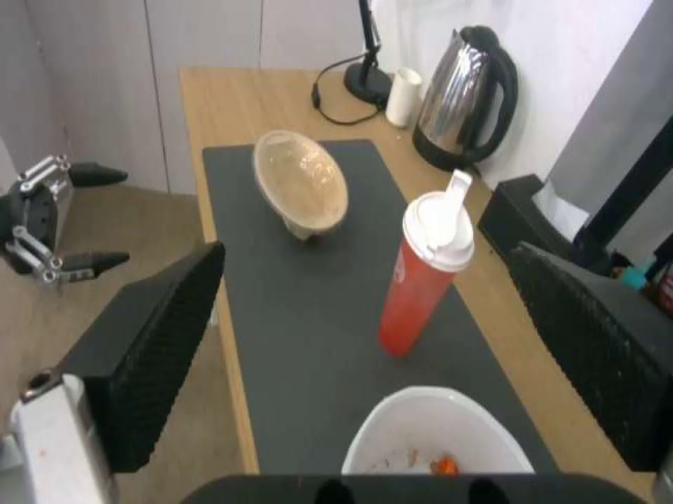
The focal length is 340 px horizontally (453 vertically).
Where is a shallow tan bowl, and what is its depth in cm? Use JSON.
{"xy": [301, 181], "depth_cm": 64.8}
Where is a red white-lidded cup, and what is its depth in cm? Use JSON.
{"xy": [423, 281], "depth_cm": 41.2}
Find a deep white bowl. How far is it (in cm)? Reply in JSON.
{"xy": [434, 427], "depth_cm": 41.5}
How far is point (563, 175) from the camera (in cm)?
72.5
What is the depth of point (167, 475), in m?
1.09
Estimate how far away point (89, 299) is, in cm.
129.7
